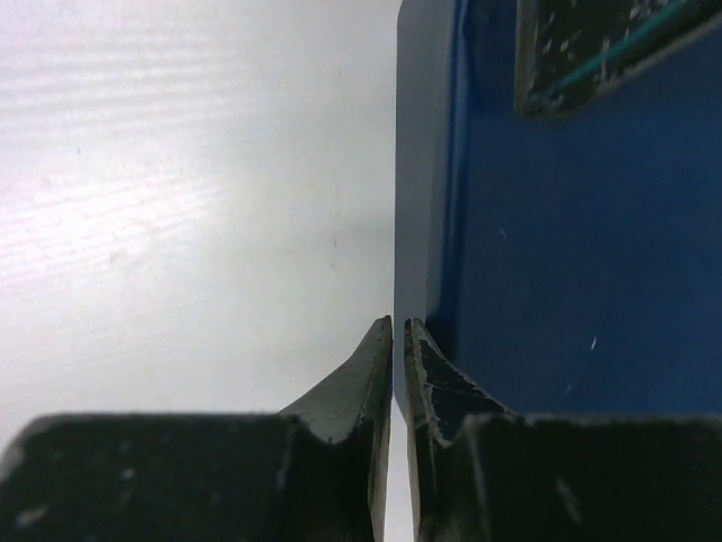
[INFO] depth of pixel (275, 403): 0.21 m
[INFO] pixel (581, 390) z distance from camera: 0.15 m
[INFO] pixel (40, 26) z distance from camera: 0.15 m
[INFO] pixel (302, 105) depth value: 0.17 m
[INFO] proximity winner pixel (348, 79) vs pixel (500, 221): pixel (500, 221)
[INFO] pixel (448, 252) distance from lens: 0.13 m
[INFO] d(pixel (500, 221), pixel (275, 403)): 0.12 m
